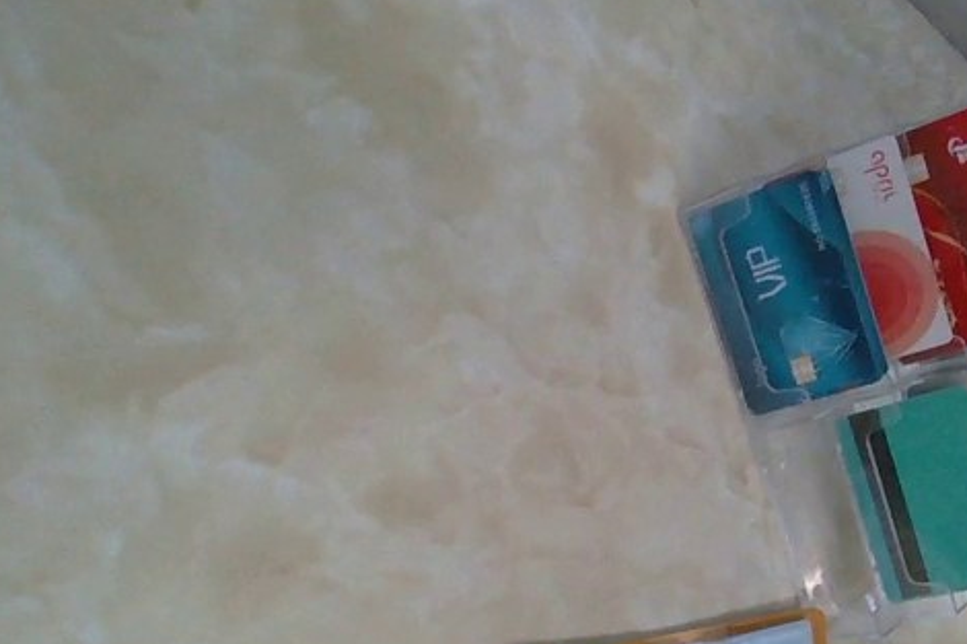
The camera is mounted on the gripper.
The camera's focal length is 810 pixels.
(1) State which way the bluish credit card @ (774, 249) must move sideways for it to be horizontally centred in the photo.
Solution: Left.
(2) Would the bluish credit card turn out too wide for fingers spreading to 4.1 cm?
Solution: Yes.
